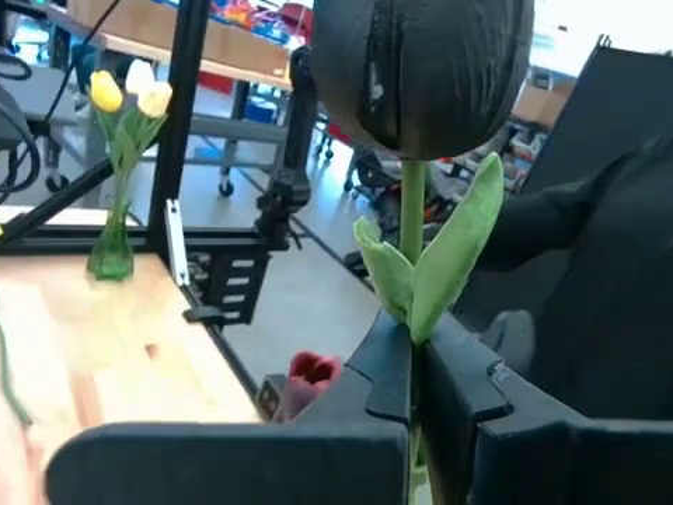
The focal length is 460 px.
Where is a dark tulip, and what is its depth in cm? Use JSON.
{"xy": [421, 61], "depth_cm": 8.2}
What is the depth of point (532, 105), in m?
3.31
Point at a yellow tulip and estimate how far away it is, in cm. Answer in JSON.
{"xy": [105, 93], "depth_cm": 56.5}
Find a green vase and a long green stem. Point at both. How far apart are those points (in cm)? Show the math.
Green vase: pixel (112, 260), depth ≈ 71.4 cm
Long green stem: pixel (414, 169), depth ≈ 10.1 cm
Gap across the image ≈ 41.3 cm
Depth gap = 71.4 − 10.1 = 61.3 cm
Straight-line distance = √(gap across the image² + depth gap²) = √(41.3² + 61.3²) = 73.9 cm
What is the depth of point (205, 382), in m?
0.59
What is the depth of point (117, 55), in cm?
217.6
